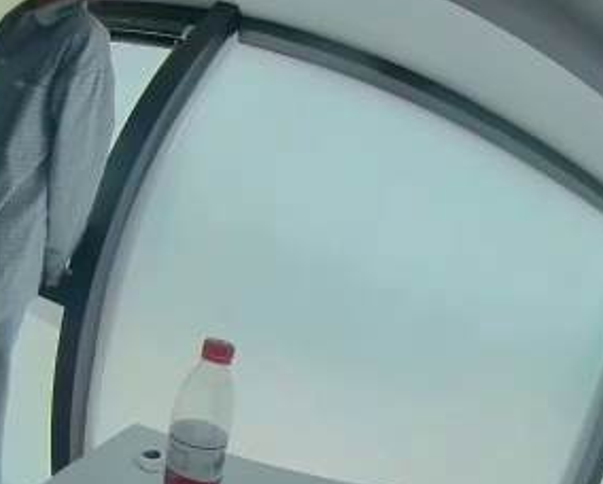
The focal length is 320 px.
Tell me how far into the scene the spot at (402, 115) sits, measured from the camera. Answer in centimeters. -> Roughly 98.9 cm from the viewpoint.
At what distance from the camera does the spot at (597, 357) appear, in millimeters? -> About 750 mm from the camera.
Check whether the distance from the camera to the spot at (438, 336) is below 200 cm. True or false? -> true
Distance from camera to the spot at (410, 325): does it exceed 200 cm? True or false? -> false
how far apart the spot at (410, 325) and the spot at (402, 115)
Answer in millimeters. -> I get 640 mm.
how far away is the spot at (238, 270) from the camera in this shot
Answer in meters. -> The spot at (238, 270) sits about 0.928 m away.
